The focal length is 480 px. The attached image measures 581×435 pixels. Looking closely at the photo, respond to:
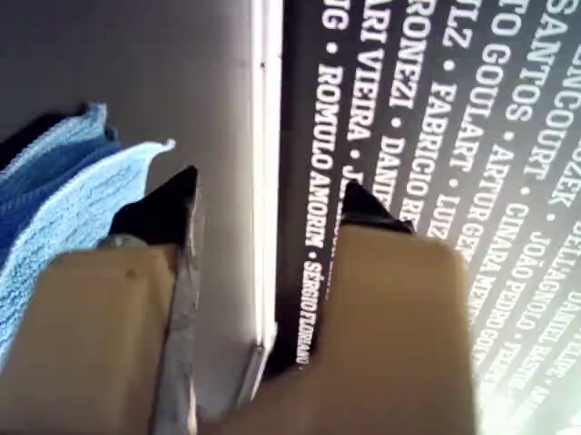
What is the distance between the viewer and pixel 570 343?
752mm

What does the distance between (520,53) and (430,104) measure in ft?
0.339

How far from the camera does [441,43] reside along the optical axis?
0.508 m

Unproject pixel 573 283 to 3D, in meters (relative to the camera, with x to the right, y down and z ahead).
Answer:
(0.430, 0.082, 0.669)

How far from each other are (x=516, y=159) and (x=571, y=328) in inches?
13.00

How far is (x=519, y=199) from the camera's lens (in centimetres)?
60.6

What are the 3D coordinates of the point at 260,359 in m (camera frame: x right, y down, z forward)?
(-0.013, 0.225, 0.799)

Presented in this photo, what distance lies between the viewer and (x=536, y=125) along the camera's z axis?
540mm

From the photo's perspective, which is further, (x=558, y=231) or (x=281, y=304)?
(x=281, y=304)

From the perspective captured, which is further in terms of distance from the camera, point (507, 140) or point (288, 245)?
point (288, 245)

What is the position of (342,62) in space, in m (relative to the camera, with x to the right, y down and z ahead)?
(0.085, -0.185, 0.543)

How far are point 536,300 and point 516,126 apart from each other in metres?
0.303

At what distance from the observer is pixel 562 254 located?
642 mm

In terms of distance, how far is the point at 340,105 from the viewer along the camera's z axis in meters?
0.582

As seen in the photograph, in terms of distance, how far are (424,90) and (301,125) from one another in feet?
0.506

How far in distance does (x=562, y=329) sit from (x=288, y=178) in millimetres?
488

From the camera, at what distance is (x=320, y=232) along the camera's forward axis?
2.420ft

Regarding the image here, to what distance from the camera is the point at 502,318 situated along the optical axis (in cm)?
75.7

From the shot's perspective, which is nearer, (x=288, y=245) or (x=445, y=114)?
(x=445, y=114)

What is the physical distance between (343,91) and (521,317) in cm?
46.4

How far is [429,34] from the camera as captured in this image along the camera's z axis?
0.504 metres
